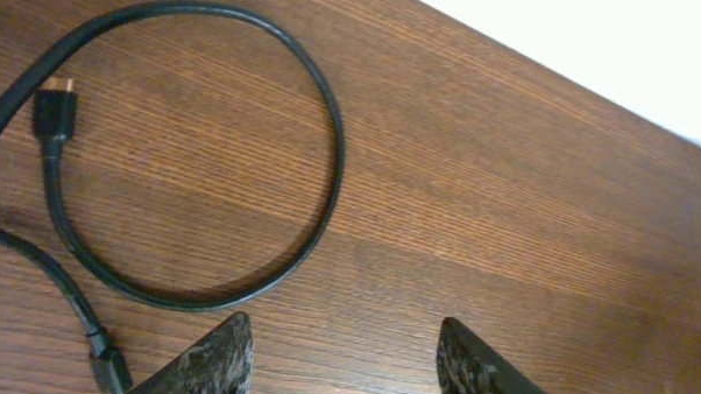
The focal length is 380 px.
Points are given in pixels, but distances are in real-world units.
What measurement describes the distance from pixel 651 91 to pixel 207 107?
0.30m

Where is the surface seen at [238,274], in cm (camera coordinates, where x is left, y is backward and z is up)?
(5.8, -19.5, -4.0)

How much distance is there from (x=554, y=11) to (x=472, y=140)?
0.281ft

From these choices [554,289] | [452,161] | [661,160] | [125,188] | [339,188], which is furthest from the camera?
[661,160]

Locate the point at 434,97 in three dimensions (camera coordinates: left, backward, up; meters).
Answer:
(-0.053, -0.237, 0.062)

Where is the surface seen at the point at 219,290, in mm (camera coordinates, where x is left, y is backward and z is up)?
(67, -192, -48)

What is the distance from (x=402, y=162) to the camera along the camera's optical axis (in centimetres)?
22.8

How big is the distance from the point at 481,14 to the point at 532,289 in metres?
0.18

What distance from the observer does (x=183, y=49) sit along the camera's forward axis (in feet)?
0.63

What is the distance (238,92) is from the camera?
0.653ft

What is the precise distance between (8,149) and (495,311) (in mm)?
275

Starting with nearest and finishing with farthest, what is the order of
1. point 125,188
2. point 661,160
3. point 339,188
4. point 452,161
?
point 125,188, point 339,188, point 452,161, point 661,160

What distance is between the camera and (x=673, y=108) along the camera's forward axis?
0.28 m

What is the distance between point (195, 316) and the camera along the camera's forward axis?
18.8 cm

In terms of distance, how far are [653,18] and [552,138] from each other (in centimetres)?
8.6

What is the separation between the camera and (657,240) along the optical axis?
299mm

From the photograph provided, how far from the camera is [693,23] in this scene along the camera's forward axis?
0.20 metres

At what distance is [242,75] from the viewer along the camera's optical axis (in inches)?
7.87

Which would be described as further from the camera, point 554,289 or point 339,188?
point 554,289

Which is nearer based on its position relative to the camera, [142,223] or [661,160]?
[142,223]

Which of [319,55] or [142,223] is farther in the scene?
[319,55]

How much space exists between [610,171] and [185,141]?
0.30 m

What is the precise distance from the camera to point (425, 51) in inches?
9.28
